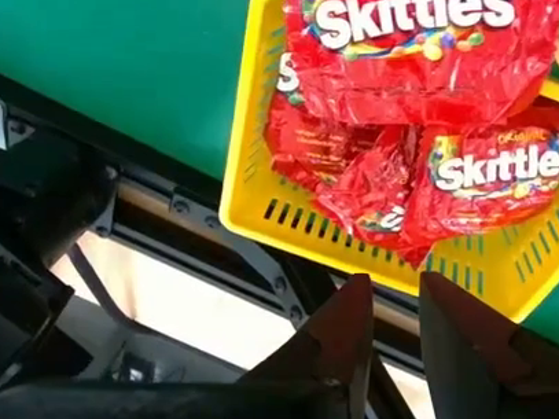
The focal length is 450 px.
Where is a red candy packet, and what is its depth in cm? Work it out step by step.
Location: (422, 41)
Endpoints: (289, 45), (555, 45)
Size in the image = 555 − 289 = 266 px
Actual size ≈ 7.7 cm
Distance = focal length × actual size / size in the image = 450 × 7.7 / 266 = 13.0 cm
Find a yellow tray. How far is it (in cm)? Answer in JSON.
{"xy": [511, 263], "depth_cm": 21.7}
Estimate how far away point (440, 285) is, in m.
0.095
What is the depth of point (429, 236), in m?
0.199
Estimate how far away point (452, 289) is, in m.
0.093
